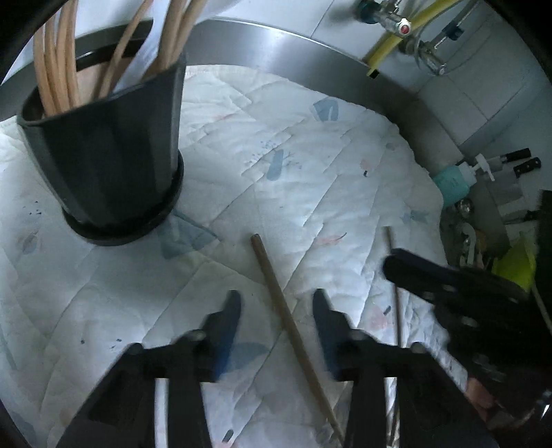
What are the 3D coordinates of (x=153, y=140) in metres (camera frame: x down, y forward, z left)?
(-0.049, 0.084, 0.061)

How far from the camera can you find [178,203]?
0.506 ft

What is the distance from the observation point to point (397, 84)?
0.280 m

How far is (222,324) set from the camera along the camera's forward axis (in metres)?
0.086

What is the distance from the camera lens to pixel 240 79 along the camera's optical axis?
7.65 inches

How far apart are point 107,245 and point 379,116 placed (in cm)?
44.7

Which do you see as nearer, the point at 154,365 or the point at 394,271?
the point at 154,365

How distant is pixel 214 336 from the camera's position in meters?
0.077

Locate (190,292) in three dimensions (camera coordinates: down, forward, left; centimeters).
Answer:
(3.6, 13.3, 5.8)

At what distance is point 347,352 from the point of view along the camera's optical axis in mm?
70

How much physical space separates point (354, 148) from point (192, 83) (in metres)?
0.232

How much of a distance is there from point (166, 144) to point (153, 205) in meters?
0.046

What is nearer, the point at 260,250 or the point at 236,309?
the point at 236,309

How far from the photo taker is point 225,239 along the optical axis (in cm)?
15.8

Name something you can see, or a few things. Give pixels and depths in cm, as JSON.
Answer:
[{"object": "white quilted cloth", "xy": [311, 155], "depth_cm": 23.3}, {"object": "teal soap bottle", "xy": [452, 183], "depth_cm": 28.6}, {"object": "darker chopstick", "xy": [392, 241], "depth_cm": 22.9}, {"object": "black utensil holder", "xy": [110, 165], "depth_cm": 7.2}]

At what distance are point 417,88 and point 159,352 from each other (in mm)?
593

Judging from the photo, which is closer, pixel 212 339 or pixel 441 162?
pixel 212 339

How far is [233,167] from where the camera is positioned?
18.6 cm
